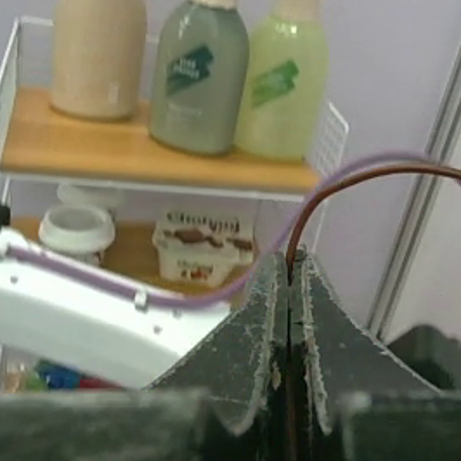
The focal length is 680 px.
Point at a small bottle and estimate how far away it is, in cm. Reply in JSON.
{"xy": [99, 11], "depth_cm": 62.3}
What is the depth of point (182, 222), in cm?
76.2
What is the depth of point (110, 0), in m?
0.624
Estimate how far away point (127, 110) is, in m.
0.682
